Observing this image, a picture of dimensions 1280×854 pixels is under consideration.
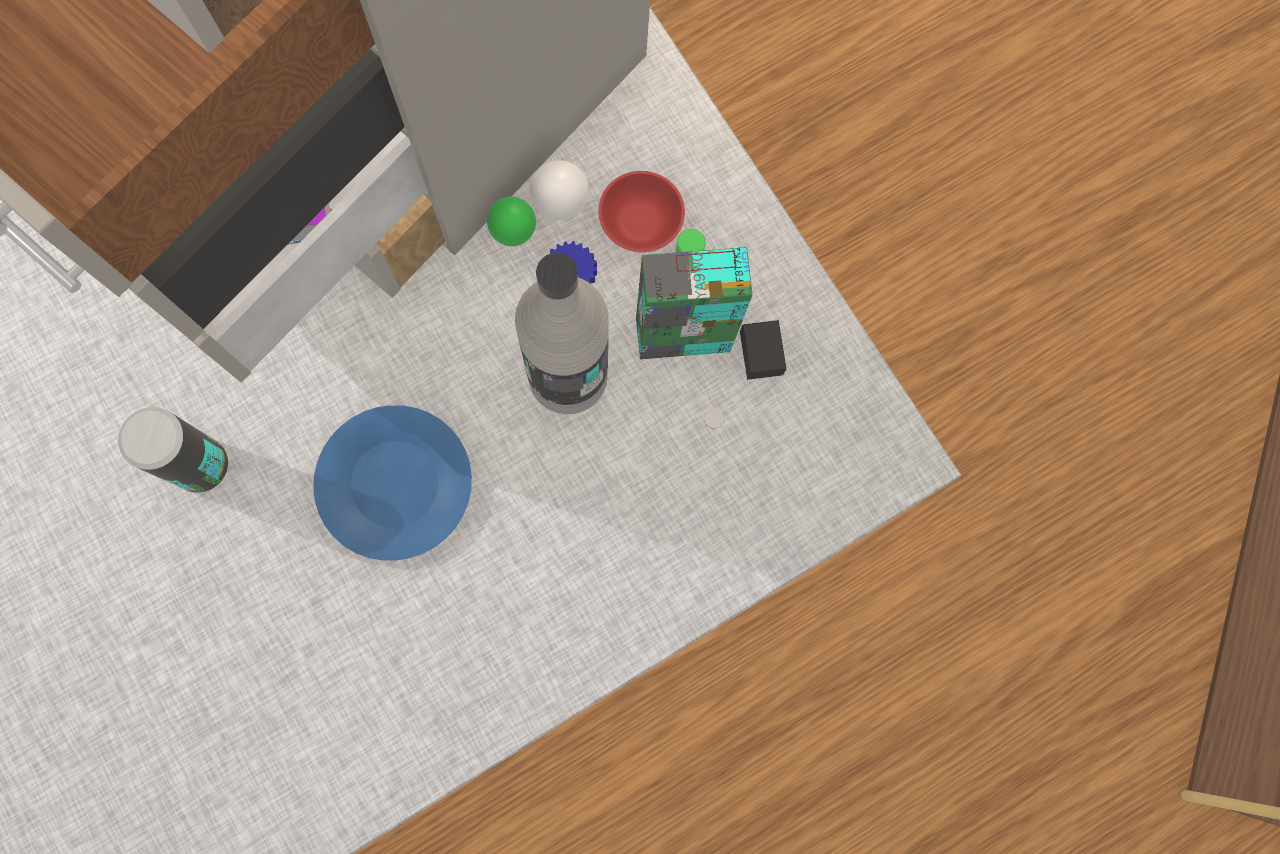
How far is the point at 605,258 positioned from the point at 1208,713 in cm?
132.9

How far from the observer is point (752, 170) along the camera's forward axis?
3.975 ft

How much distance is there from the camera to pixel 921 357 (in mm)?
2027

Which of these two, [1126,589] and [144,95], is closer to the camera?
[144,95]

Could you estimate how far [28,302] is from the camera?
116.0cm

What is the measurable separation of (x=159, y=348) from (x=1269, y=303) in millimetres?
1789

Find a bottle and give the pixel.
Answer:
(563, 337)

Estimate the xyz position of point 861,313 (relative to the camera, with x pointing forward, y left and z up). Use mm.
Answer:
(2040, -373, 191)

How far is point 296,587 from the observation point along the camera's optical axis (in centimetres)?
111.3

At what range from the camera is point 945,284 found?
6.743ft

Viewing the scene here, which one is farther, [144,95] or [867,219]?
[867,219]

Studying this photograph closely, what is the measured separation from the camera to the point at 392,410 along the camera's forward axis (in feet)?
3.726

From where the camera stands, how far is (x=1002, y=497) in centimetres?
198.3

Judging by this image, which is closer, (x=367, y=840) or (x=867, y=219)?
(x=367, y=840)

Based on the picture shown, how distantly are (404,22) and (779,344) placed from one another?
49.3 centimetres

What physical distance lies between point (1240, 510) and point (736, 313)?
4.363ft

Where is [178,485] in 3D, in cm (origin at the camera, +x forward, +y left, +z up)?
(108.5, 41.4, -5.2)

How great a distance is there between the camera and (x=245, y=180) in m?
0.918
